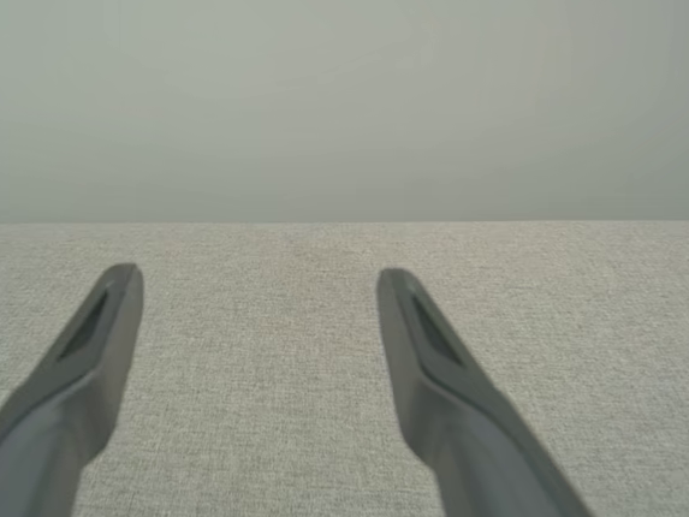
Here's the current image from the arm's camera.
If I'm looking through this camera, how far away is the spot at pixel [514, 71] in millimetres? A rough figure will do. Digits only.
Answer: 530
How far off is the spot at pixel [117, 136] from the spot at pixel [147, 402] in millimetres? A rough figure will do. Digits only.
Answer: 402
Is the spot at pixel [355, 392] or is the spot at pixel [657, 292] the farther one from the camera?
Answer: spot at pixel [657, 292]
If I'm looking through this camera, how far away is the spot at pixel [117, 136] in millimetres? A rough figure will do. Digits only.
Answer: 581
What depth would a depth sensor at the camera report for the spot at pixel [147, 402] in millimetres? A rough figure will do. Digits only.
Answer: 259
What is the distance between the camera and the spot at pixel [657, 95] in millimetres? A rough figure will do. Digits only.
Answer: 539
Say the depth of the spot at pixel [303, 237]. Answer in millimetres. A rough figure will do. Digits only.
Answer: 390
